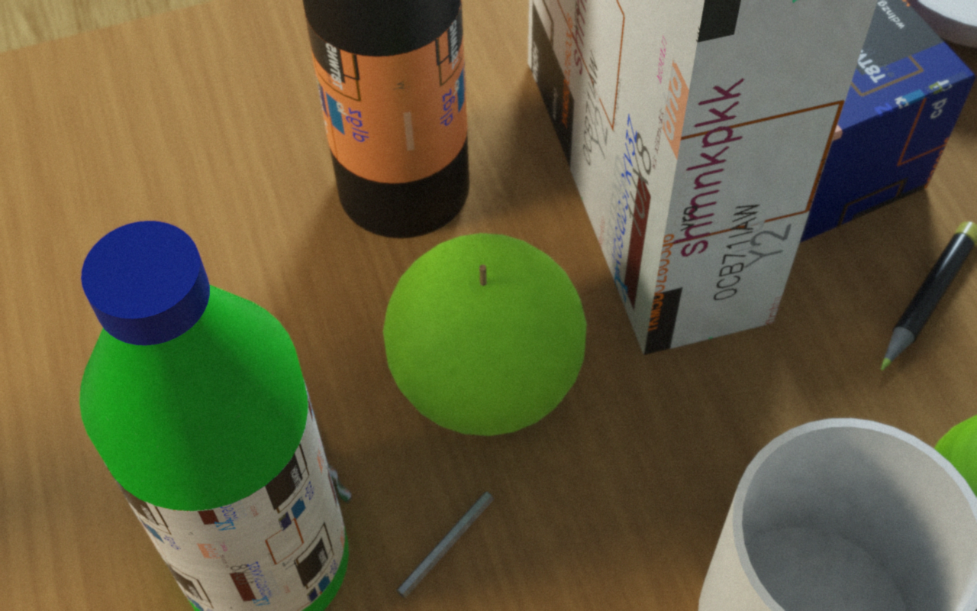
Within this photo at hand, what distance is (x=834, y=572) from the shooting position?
1.586 ft

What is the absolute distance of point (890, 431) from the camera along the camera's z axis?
0.42m

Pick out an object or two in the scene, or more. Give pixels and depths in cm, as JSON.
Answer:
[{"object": "pen", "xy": [932, 290], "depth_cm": 54.2}]

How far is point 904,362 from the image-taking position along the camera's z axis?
1.757 ft

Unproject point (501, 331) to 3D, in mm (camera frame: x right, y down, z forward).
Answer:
(5, 9, 466)

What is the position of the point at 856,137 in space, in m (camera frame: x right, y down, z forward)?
(0.146, -0.067, 0.516)

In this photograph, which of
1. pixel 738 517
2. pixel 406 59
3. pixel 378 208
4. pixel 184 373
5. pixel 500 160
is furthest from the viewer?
pixel 500 160

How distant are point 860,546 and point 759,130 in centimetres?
16.7

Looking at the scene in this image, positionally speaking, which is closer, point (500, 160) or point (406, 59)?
point (406, 59)

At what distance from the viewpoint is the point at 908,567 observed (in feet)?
1.52

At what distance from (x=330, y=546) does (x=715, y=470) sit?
6.15 inches

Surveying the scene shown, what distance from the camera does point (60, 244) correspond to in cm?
57.4

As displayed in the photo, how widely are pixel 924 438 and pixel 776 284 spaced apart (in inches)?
3.34

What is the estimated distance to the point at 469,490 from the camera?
508mm

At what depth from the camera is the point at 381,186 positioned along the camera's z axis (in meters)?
0.54

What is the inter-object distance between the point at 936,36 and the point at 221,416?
0.34m

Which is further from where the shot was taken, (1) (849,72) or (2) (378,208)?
(2) (378,208)

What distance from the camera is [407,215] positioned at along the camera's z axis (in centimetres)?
55.9
